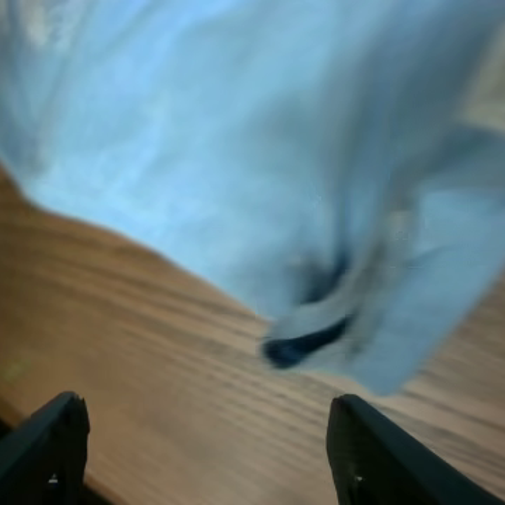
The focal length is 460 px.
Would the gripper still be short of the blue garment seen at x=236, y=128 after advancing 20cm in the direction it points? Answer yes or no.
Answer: no
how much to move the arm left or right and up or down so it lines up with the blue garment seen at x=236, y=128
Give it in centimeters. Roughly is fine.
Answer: right by 1cm, then up by 4cm
